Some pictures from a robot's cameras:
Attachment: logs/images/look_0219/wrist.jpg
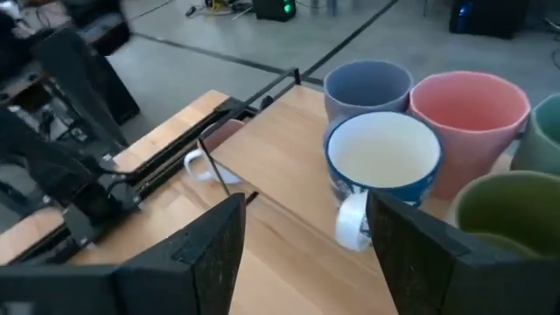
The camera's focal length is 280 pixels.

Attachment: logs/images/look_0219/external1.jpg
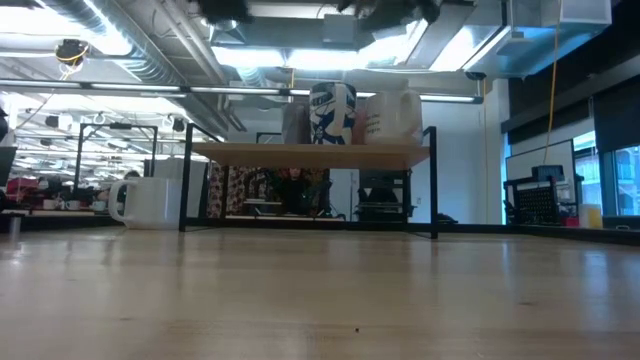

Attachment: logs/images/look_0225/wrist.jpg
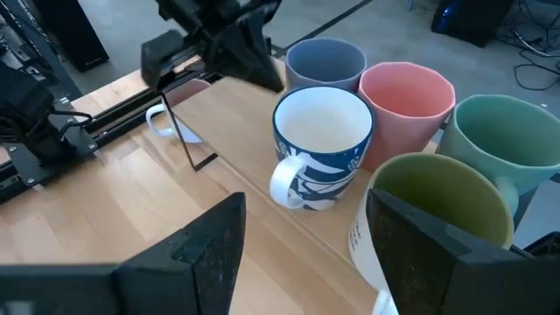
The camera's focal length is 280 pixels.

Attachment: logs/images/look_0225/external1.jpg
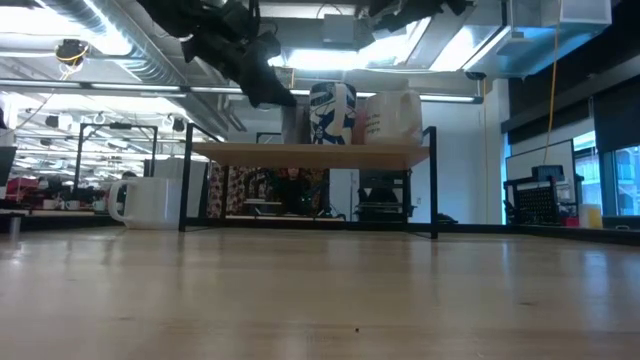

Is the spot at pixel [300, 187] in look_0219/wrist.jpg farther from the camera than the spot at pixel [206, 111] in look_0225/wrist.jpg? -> No.
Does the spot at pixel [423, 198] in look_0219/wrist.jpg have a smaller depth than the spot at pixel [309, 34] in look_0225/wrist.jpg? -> Yes.
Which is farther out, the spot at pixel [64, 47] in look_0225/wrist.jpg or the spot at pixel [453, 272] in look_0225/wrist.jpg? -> The spot at pixel [64, 47] in look_0225/wrist.jpg.
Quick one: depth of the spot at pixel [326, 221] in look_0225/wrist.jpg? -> 28.7 cm.
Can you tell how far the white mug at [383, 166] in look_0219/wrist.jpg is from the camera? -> 20.0 cm.
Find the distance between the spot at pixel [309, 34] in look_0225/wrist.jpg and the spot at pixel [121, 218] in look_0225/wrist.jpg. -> 231.5 cm.
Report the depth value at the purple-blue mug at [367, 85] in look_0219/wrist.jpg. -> 32.3 cm.
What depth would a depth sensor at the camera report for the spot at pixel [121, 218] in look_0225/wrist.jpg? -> 46.1 cm.
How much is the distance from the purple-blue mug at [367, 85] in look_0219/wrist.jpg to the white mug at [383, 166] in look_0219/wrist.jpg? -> 15.4 cm.
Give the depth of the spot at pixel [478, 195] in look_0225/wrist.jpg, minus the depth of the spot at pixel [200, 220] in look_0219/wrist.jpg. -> 13.3 cm.
